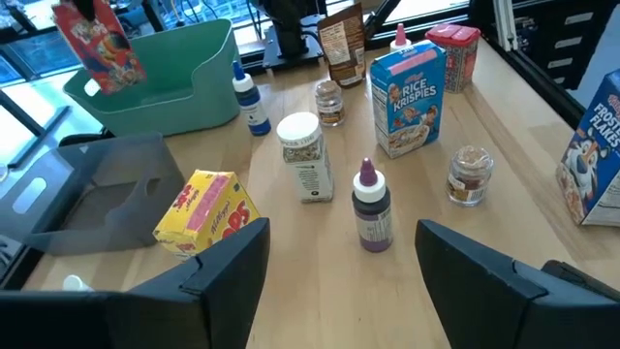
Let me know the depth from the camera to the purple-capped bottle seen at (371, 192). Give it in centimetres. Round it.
27 centimetres
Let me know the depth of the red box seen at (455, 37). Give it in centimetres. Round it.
43 centimetres
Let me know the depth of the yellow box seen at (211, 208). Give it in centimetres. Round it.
26 centimetres
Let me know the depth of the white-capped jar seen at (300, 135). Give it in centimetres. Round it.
32 centimetres
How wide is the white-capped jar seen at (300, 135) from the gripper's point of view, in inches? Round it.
2 inches
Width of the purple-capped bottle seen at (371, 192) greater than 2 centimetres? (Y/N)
Y
